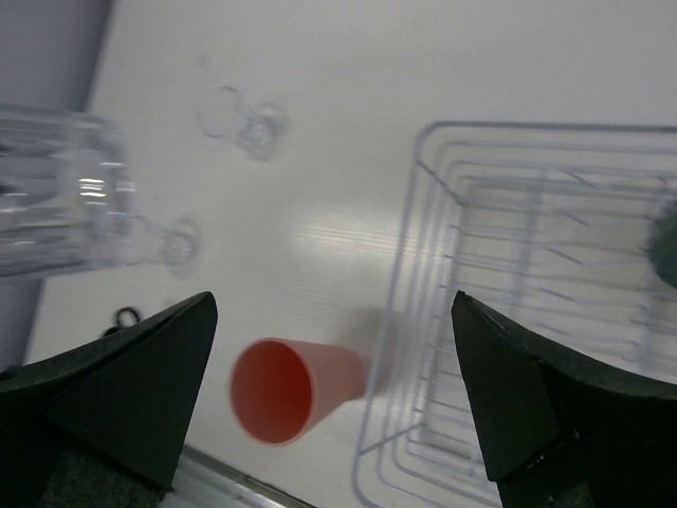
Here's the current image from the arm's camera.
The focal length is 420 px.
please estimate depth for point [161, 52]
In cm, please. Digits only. 66.3
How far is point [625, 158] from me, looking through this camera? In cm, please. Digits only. 37.4
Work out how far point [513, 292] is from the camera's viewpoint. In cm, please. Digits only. 39.6
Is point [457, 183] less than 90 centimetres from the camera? Yes.
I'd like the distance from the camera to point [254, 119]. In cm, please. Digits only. 55.8
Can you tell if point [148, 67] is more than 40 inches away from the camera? No.
